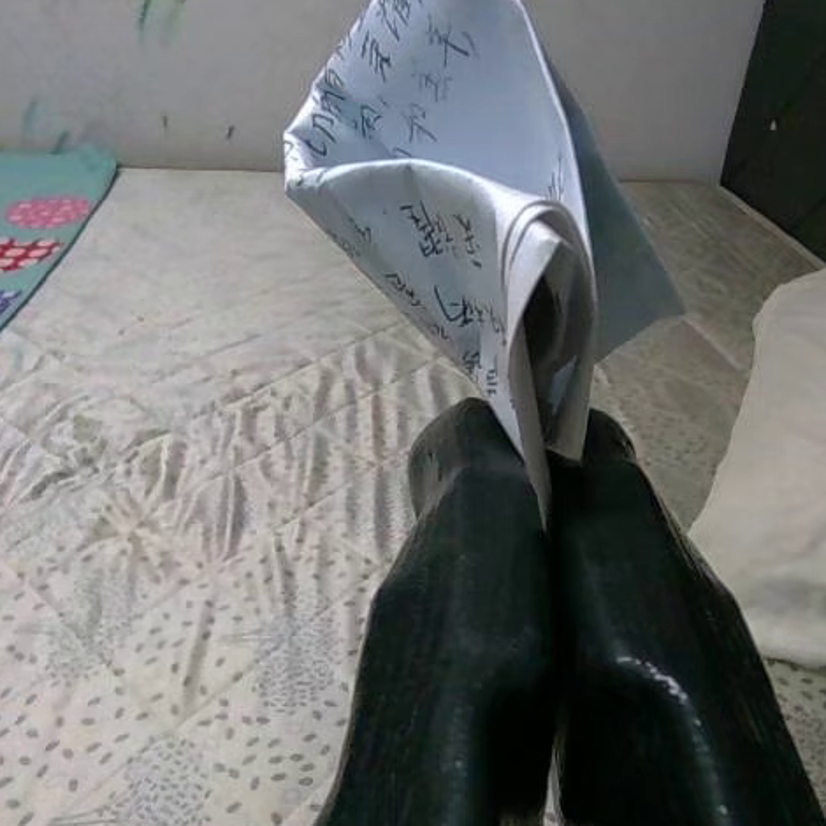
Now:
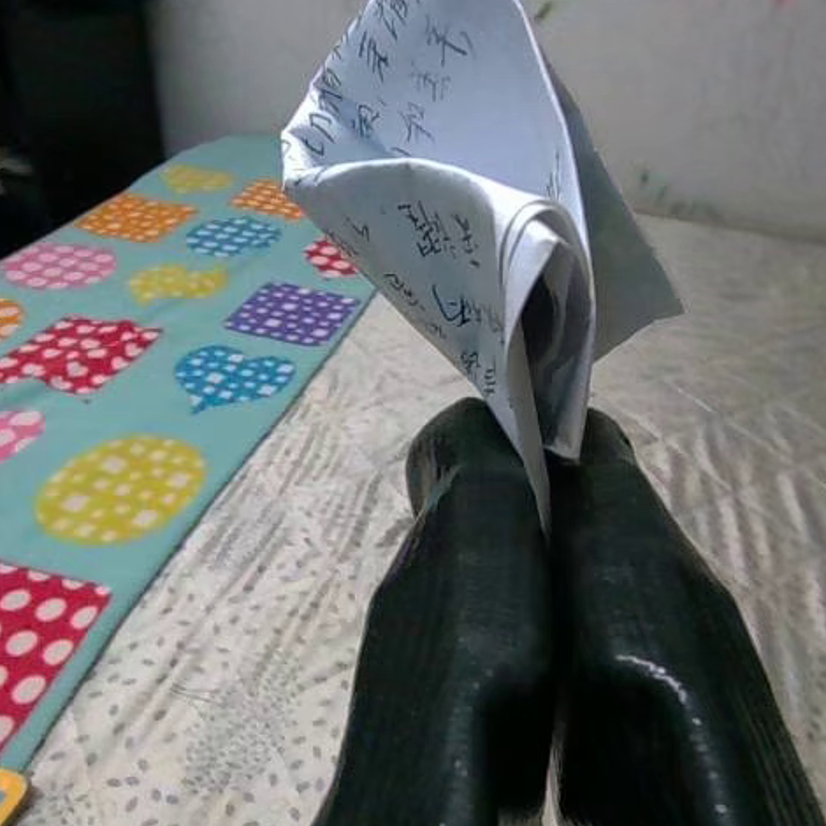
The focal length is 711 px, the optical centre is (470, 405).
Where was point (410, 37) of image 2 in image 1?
moved
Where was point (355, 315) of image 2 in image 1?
[17, 306]
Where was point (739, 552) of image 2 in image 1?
[367, 438]
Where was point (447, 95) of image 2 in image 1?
moved
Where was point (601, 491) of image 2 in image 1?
on the gripper
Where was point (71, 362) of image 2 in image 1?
out of view
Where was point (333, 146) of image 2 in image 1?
moved
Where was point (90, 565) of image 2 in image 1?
out of view
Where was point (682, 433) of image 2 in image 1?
[334, 354]
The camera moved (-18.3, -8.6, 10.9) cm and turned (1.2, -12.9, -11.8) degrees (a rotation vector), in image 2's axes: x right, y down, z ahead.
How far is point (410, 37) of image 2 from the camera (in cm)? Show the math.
Match in image 1: it moved, so can't triangulate
Depth by eye ≈ 12.8 cm
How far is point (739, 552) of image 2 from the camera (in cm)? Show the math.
Match in image 1: (367, 438)
Lens distortion: small
Without the rotation = (367, 438) rotated by (-1.2, 12.9, 11.8) degrees = (521, 447)
Disparity in x = 521 - 739 = -218 px
Pixels from centre = 521 - 470 = 51 px
Depth = (focal length × move right - pixels from centre × move ahead) / disparity = (711 × (-18.3) - 51 × 10.9) / (-218) = (-13011.3 - 555.9) / (-218) = -13567.2 / (-218) = 62.2 cm
